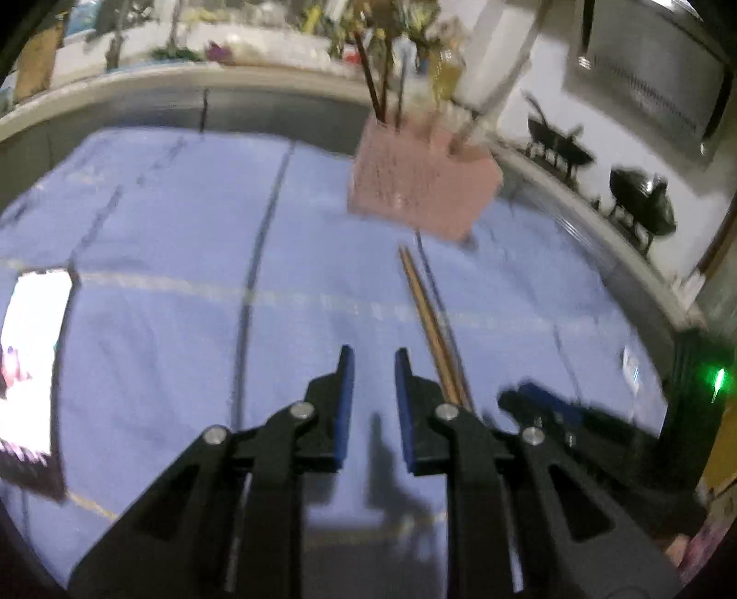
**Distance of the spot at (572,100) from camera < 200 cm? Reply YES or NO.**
YES

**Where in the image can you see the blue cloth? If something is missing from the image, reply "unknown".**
(184,231)

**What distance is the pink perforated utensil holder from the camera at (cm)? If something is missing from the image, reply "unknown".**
29.6

